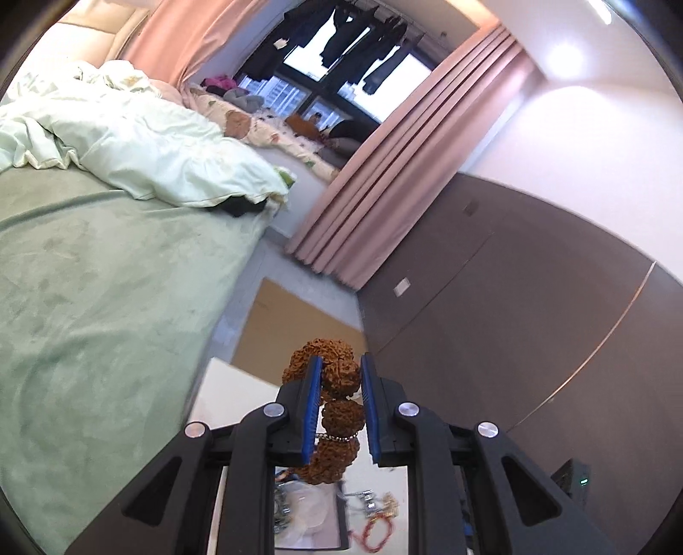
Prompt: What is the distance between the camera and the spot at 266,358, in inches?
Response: approx. 38.1 inches

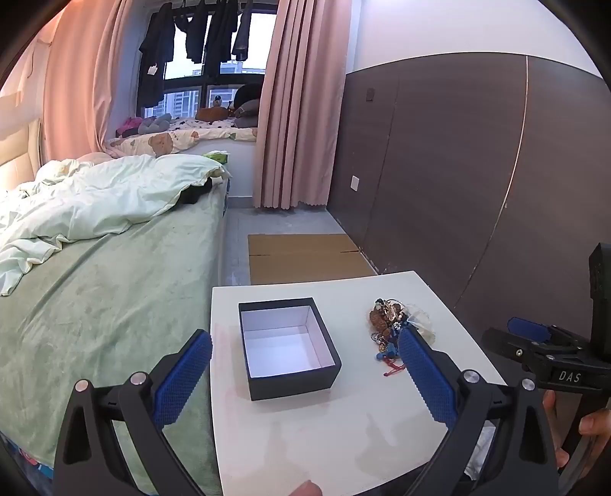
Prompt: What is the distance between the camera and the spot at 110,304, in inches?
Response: approx. 12.2 inches

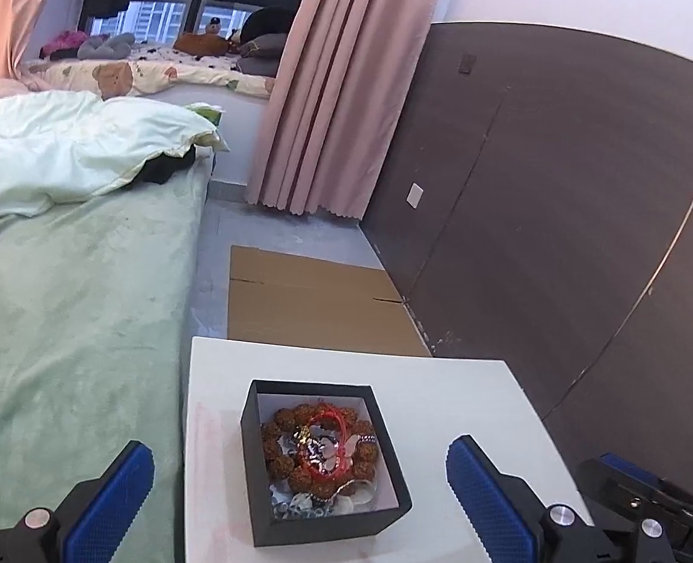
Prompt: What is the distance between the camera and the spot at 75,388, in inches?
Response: approx. 10.0 inches

